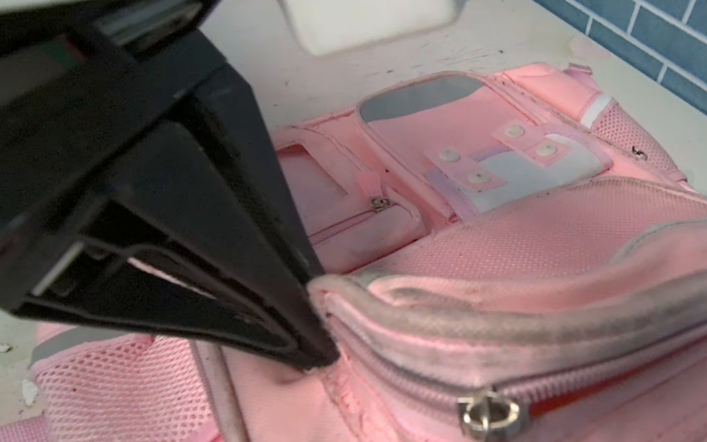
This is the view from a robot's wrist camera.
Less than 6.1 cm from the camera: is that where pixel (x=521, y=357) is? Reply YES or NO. NO
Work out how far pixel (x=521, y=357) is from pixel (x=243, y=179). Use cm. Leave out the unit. 7.4
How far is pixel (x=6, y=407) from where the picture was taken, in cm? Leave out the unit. 29.1
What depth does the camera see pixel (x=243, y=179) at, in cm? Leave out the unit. 11.6
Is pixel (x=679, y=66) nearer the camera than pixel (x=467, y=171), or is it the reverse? pixel (x=467, y=171)
